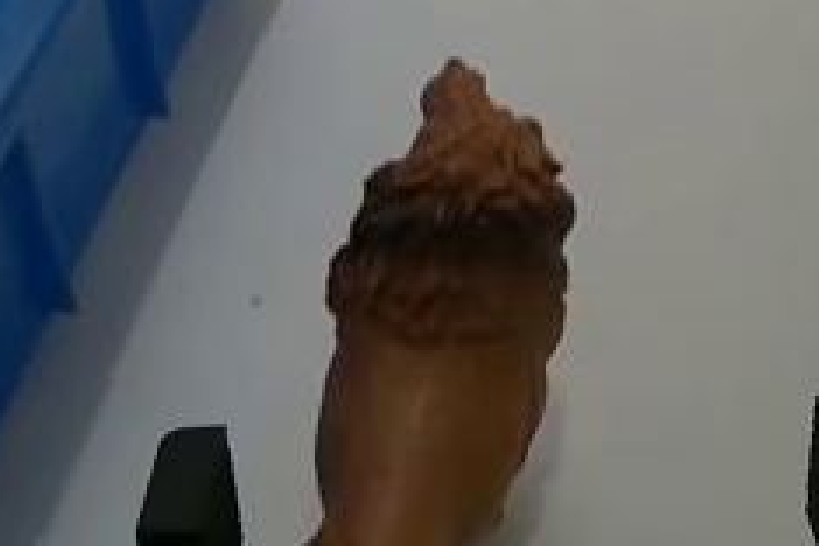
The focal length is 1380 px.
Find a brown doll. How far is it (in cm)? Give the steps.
Pixel: (428, 397)
Edges: (325, 406), (532, 438)
Apparent size = sqrt((532 - 325)^2 + (438 - 406)^2) = 209 px
True size ≈ 2.9 cm
Depth = focal length * true size / apparent size = 1380 * 2.9 / 209 = 19.1 cm
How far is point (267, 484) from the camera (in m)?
0.23
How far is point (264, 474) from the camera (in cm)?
23.2
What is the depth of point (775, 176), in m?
0.29
